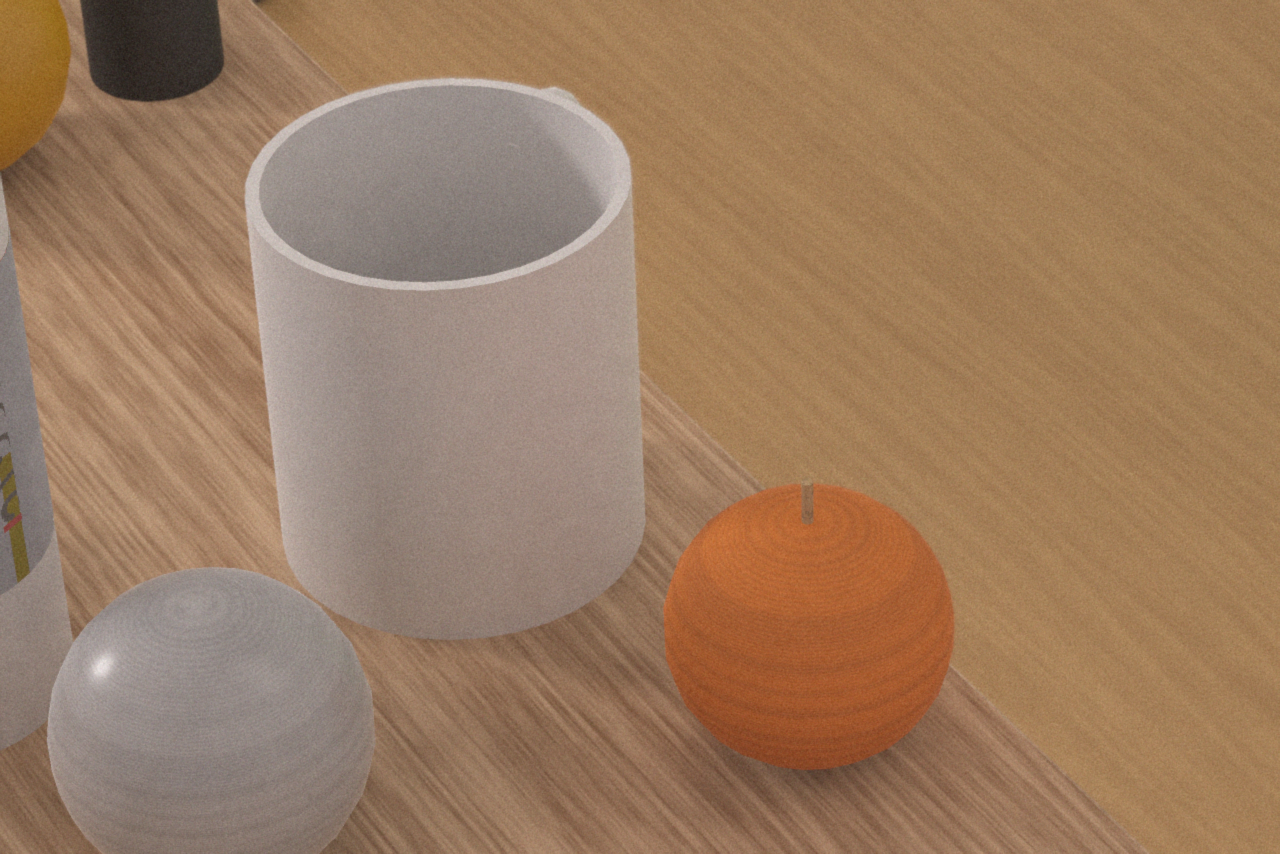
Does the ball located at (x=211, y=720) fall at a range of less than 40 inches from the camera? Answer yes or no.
Yes

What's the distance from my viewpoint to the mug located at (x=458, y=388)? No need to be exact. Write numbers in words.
Thirty-three inches

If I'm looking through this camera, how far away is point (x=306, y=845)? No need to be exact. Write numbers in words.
Thirty-one inches

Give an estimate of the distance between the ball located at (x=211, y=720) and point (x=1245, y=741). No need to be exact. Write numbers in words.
Forty-five inches

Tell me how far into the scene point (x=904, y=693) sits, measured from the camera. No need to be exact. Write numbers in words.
Thirty-two inches

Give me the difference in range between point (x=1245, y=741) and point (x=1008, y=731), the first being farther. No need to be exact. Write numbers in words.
Thirty-nine inches

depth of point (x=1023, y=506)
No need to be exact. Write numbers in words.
Seventy-eight inches

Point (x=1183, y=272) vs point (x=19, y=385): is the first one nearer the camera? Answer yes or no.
No

